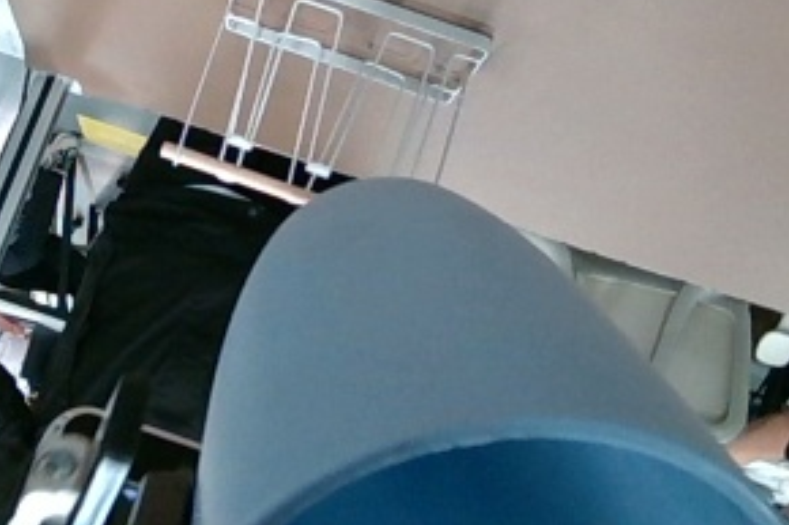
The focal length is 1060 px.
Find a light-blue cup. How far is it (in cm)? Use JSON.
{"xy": [436, 436], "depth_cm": 11.4}
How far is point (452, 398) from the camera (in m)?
0.120
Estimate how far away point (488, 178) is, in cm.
118.1
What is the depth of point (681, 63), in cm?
83.2
